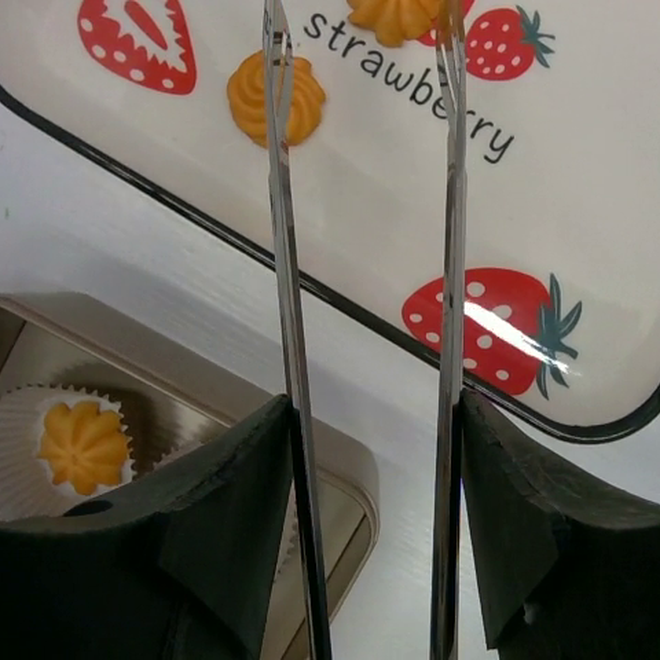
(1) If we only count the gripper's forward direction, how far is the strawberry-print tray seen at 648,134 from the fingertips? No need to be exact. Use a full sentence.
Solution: In the gripper's forward direction, the gap from the tips to the strawberry-print tray seen at 648,134 measures 6 in.
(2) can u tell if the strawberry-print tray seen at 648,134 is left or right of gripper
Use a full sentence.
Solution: To center on the strawberry-print tray seen at 648,134, the arm must translate right.
